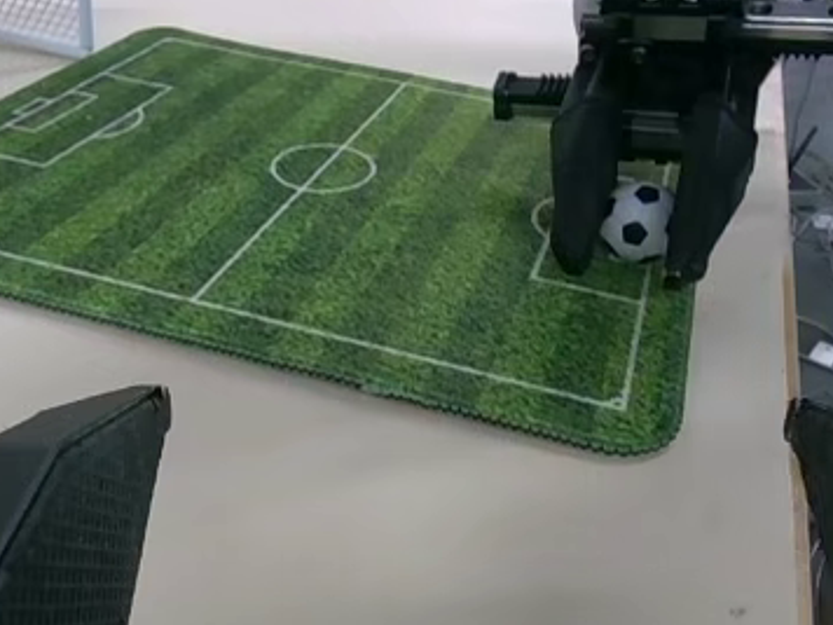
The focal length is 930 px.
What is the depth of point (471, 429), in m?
0.20
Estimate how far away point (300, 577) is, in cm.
16.0
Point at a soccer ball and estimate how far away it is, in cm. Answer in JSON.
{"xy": [635, 228], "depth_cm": 25.5}
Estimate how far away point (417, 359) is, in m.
0.21
